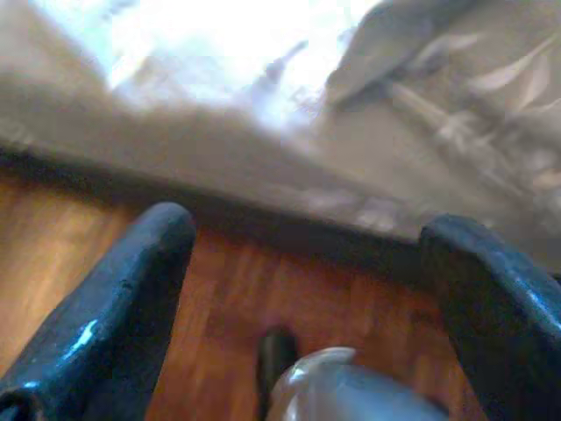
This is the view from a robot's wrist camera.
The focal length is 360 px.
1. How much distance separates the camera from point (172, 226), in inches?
3.4
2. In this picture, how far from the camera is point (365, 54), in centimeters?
24.0
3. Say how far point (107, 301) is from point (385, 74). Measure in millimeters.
251
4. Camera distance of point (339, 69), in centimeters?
24.7
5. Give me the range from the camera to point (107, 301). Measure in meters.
0.060
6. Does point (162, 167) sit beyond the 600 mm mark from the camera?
No
